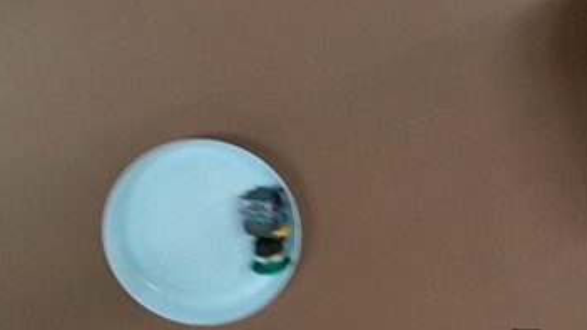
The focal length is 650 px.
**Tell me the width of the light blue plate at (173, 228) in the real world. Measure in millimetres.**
190 millimetres

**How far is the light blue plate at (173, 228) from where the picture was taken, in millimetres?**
631 millimetres

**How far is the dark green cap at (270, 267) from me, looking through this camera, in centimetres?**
61.6 centimetres

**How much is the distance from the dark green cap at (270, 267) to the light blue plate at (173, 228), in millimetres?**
104 millimetres

